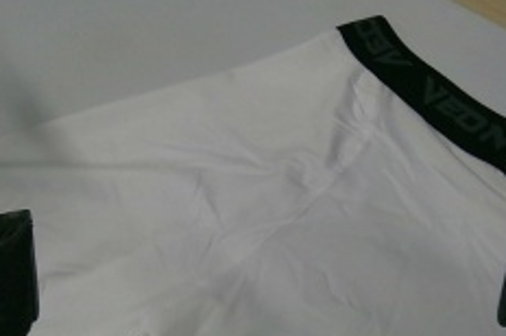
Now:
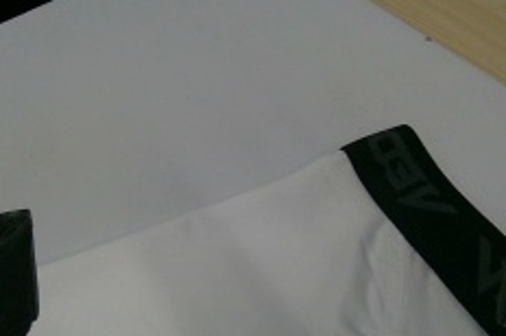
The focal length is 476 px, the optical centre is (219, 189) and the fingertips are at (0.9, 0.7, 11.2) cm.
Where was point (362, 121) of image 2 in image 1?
[350, 18]
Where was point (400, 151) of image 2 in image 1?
[375, 31]
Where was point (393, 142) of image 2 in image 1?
[371, 26]
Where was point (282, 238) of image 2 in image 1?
[295, 79]
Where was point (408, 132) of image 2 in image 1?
[382, 20]
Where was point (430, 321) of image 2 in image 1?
[393, 118]
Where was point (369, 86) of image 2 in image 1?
out of view
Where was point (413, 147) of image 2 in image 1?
[385, 29]
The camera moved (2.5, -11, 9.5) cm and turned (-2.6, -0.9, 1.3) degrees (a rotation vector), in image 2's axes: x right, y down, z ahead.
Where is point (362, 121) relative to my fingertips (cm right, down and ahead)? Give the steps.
Match in image 1: (350, 18)
Lens distortion: small
With the camera's turn undone = (350, 18) rotated by (2.6, 0.9, -1.3) degrees = (356, -11)
Parallax in y = -11 - 121 = -132 px
Pixels from centre = -11 - 189 = -200 px
Depth = (focal length * move down - pixels from centre * move ahead) / parallax = (476 * (-11) - (-200) * 9.5) / (-132) = (-5236 - (-1900)) / (-132) = -3336 / (-132) = 25.3 cm
Right of the camera = (x - centre x) * depth / focal length = (362 - 219) * 25.3 / 476 = 7.6 cm
Down from the camera = (y - centre y) * depth / focal length = (121 - 189) * 25.3 / 476 = -3.6 cm
Offset = (right, down, depth) - fingertips = (7.6, -3.6, 25.3) - (0.9, 0.7, 11.2) = (6.7, -4.3, 14.1) cm
Would closing now pinch that exact spot? no
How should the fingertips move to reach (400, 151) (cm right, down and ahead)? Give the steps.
Match in image 1: (375, 31)
Lens distortion: small
With the camera's turn undone = (375, 31) rotated by (2.6, 0.9, -1.3) degrees = (382, 2)
Parallax in y = 2 - 151 = -149 px
Pixels from centre = 2 - 189 = -187 px
Depth = (focal length * move down - pixels from centre * move ahead) / parallax = (476 * (-11) - (-187) * 9.5) / (-149) = (-5236 - (-1776.5)) / (-149) = -3459.5 / (-149) = 23.2 cm
Right of the camera = (x - centre x) * depth / focal length = (400 - 219) * 23.2 / 476 = 8.8 cm
Down from the camera = (y - centre y) * depth / focal length = (151 - 189) * 23.2 / 476 = -1.9 cm
Offset = (right, down, depth) - fingertips = (8.8, -1.9, 23.2) - (0.9, 0.7, 11.2) = (7.9, -2.6, 12.0) cm
Would closing now pinch that exact spot? no
